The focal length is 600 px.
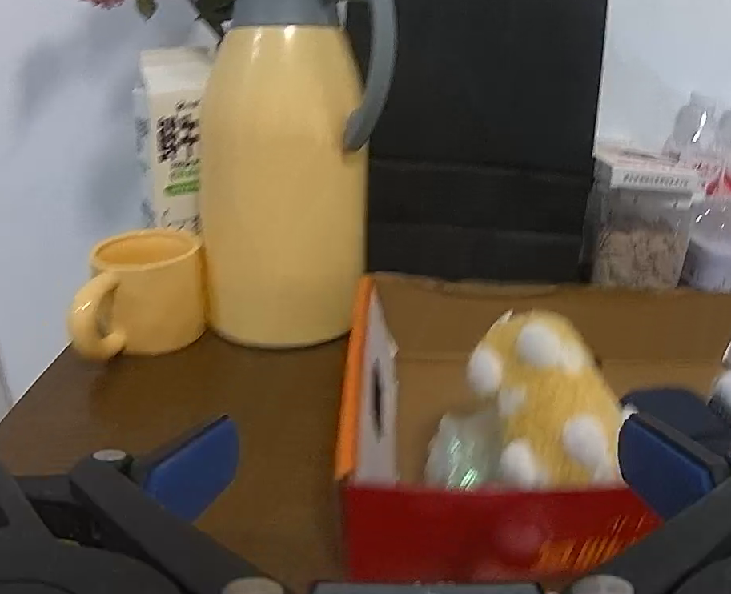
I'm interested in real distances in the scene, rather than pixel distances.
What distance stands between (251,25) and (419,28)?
0.613ft

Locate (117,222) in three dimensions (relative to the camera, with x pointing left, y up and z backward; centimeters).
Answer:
(32.8, 9.4, -73.6)

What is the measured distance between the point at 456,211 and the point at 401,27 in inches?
7.50

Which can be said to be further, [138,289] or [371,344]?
[138,289]

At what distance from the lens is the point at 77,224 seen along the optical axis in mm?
741

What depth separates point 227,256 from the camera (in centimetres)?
46.4

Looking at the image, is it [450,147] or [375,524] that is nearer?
[375,524]

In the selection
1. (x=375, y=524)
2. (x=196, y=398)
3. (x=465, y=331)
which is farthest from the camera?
(x=465, y=331)

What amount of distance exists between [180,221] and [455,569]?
40.2 centimetres

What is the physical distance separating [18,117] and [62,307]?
0.904ft

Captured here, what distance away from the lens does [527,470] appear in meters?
0.24

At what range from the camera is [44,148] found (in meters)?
0.70

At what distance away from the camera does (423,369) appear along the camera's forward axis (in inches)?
18.02

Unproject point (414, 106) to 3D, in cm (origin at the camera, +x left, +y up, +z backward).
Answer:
(-4.5, 18.4, -55.5)

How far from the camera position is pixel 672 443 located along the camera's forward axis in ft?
0.36

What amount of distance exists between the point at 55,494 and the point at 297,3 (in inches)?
15.90

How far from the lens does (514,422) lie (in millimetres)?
262

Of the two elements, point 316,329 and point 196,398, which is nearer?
point 196,398

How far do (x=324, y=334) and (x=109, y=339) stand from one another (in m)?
0.18

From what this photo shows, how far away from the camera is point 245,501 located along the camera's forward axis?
32.2cm

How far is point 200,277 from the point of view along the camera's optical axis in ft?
1.58

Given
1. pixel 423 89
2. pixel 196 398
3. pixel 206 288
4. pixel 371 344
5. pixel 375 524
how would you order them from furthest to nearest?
1. pixel 423 89
2. pixel 206 288
3. pixel 196 398
4. pixel 371 344
5. pixel 375 524

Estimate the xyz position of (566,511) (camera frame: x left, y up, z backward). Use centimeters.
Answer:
(-8.4, -9.4, -23.5)
